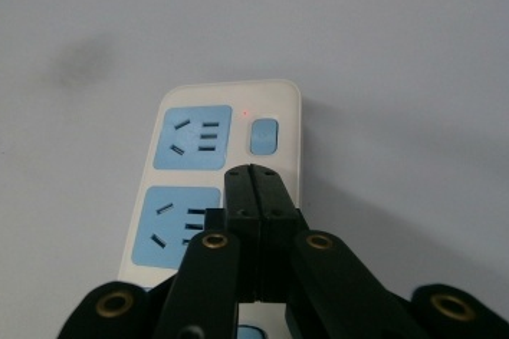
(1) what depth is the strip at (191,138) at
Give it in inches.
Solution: Somewhere near 6 inches.
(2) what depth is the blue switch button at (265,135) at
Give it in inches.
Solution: Somewhere near 5 inches.
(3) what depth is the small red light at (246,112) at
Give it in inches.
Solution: Somewhere near 6 inches.
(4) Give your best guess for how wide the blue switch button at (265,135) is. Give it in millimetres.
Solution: I'd say 11 millimetres.
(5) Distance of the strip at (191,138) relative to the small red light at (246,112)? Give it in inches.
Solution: That's roughly 1 inch.
